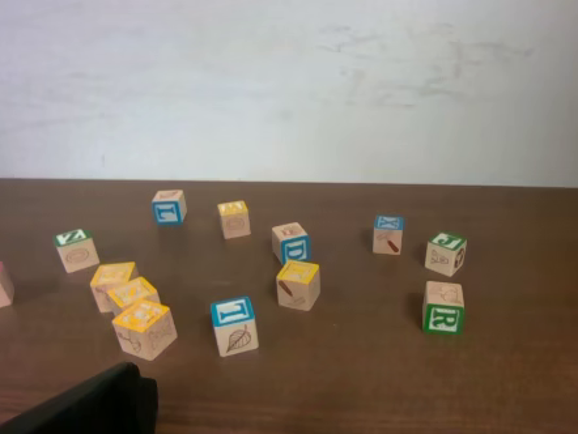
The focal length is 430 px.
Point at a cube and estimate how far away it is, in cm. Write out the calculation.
Position in the image: (232, 313)
Opposite edges: (229, 299), (240, 351)
Span in the image = √((240 − 229)² + (351 − 299)²) = 53 px
Real span ≈ 4.1 cm
Depth = focal length × real span ÷ span in the image = 430 × 4.1 ÷ 53 = 33.3 cm
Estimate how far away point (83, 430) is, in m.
0.070
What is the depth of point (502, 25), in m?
0.526
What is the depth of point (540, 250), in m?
0.476
